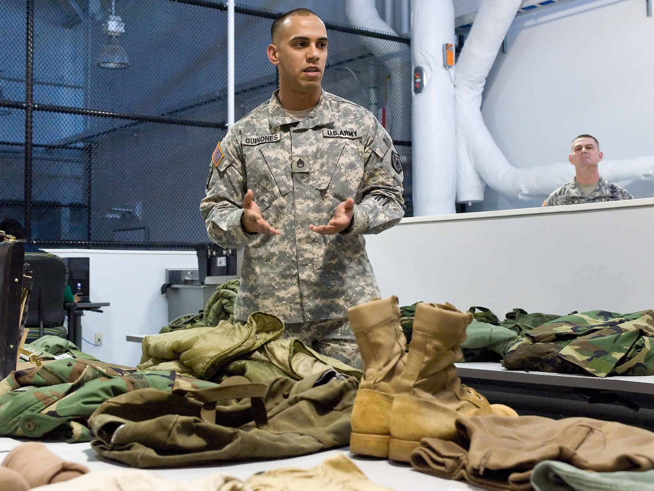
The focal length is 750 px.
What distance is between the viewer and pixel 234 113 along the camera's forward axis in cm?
651

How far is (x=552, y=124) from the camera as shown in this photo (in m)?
6.53

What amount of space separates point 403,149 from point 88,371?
599cm

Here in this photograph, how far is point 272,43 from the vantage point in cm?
222

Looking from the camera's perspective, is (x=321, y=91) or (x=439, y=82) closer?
(x=321, y=91)

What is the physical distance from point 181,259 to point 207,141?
1.32 metres

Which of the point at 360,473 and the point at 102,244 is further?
the point at 102,244

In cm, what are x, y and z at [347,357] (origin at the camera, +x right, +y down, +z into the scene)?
(6, 30, 203)

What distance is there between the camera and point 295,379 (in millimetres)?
1460

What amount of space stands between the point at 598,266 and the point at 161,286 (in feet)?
11.1

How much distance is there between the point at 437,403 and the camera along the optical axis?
1040 mm

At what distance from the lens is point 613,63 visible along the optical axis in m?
6.09

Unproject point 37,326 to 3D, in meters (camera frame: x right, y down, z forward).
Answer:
(-1.72, 0.48, 4.46)

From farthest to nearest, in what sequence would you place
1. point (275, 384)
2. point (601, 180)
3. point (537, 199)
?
point (537, 199) → point (601, 180) → point (275, 384)

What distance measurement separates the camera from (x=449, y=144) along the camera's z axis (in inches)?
255

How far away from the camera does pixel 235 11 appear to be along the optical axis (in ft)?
19.5

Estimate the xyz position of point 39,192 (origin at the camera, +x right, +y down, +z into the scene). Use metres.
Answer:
(-2.68, -0.49, 7.00)

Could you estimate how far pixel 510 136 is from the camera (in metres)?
6.91

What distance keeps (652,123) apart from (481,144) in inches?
54.5

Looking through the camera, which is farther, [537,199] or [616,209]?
[537,199]

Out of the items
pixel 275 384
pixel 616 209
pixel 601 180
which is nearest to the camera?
pixel 275 384

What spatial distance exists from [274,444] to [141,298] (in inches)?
184

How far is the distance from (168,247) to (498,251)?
3.06 meters
